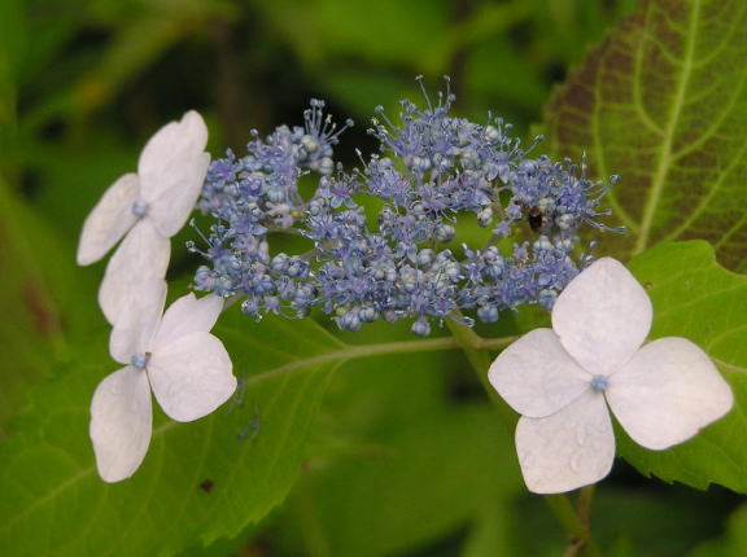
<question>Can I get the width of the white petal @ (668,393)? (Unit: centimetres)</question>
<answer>around 1.5 cm</answer>
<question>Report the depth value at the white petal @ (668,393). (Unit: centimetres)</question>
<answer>around 18.7 cm</answer>
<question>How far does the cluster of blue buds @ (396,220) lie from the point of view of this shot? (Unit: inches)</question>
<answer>around 8.0 in</answer>
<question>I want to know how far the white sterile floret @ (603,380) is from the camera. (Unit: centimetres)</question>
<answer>around 19.0 cm</answer>
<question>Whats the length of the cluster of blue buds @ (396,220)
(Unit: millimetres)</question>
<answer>around 60 mm</answer>
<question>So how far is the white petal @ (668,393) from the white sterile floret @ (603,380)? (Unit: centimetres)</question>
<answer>around 0.9 cm</answer>
